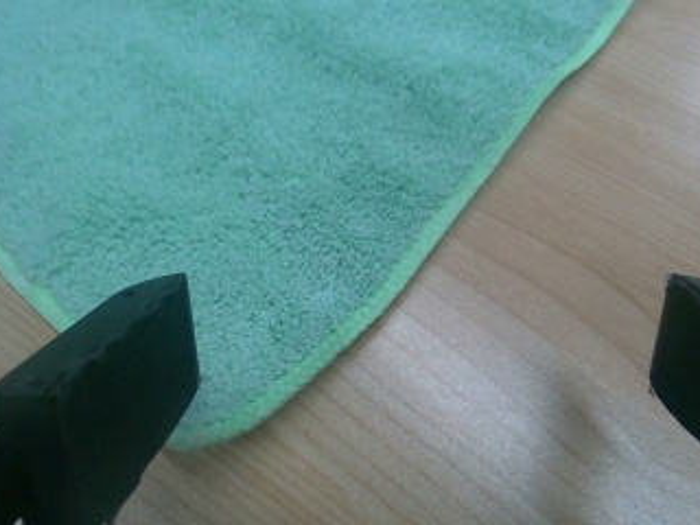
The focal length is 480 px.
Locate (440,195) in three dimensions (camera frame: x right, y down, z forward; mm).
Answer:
(28, -20, 143)

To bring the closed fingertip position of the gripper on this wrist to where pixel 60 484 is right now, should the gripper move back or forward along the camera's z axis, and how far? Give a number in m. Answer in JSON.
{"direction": "back", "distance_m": 0.053}

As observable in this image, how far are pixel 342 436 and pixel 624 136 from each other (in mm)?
128

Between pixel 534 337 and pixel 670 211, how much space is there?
0.06 metres

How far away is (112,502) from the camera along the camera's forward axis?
6.7 centimetres

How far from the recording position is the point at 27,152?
164mm

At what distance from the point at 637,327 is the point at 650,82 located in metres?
0.10

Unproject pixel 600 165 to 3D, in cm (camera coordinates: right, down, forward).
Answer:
(7.9, -3.1, 14.5)

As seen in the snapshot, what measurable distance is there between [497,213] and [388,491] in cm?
8.2

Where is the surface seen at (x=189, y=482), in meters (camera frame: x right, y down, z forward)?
(-0.037, 0.051, 0.112)

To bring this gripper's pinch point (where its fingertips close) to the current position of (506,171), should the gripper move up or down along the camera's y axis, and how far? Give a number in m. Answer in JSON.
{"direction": "up", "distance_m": 0.035}

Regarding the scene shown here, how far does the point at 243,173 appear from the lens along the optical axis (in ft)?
0.50

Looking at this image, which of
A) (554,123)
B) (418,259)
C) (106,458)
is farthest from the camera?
(554,123)

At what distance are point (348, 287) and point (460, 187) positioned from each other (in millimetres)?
47

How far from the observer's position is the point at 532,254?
132mm

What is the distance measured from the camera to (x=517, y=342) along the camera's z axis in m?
0.12

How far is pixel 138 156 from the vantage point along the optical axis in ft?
0.52

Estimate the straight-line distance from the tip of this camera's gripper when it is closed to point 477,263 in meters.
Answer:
0.03

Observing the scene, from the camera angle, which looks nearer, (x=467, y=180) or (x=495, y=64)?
(x=467, y=180)

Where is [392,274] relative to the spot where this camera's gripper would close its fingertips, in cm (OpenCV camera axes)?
(-0.4, -0.3, 2.1)

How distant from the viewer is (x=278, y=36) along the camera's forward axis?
0.18 metres

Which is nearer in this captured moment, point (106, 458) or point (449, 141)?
point (106, 458)

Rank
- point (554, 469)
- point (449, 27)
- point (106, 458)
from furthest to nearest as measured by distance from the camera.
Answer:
point (449, 27) > point (554, 469) > point (106, 458)

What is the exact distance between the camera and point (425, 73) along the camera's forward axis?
168 millimetres

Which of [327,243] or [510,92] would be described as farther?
[510,92]

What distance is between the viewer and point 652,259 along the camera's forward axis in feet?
0.42
